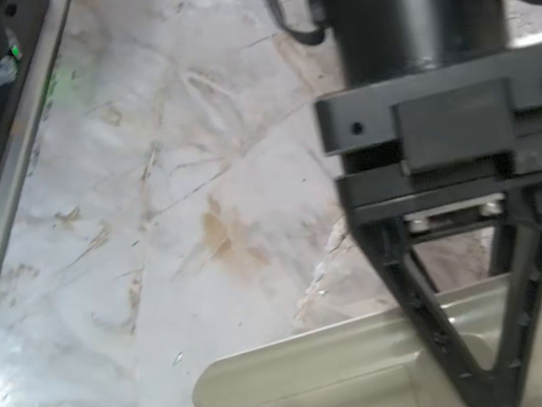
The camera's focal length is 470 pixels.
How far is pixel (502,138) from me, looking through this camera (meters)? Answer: ~0.099 m
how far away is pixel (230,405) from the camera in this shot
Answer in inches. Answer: ~6.5 in
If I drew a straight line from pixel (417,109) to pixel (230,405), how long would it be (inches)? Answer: ~4.5 in
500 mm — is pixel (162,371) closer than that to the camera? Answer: yes
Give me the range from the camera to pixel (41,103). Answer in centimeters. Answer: ~34.1 cm
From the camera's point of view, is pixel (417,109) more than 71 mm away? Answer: yes
